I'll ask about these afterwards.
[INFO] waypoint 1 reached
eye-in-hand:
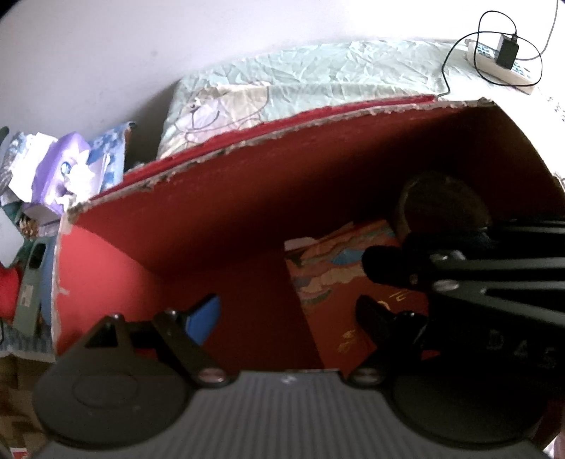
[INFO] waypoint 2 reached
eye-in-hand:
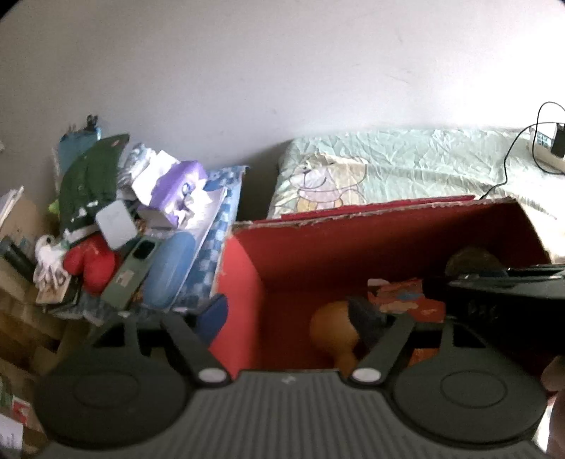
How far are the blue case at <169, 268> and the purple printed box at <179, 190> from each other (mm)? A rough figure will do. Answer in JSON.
{"answer_mm": 178}

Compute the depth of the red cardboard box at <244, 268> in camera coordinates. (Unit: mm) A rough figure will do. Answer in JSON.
{"answer_mm": 266}

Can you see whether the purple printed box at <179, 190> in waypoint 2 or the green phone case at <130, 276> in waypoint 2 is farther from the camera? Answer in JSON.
{"answer": "purple printed box"}

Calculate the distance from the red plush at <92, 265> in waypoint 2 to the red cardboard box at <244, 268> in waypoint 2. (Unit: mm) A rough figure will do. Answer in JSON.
{"answer_mm": 378}

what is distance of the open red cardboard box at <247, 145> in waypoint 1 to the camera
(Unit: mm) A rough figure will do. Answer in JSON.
{"answer_mm": 121}

